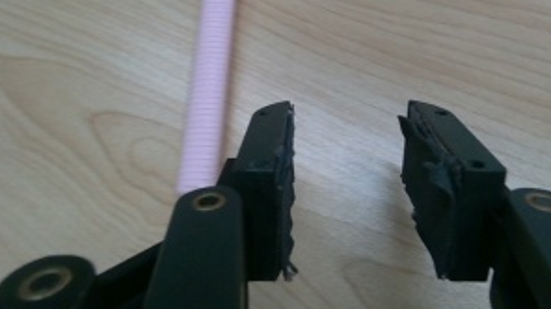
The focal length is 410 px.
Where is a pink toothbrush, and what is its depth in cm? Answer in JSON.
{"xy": [213, 47], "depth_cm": 14.7}
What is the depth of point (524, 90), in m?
0.135
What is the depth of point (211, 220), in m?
0.064
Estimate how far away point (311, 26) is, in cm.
15.2
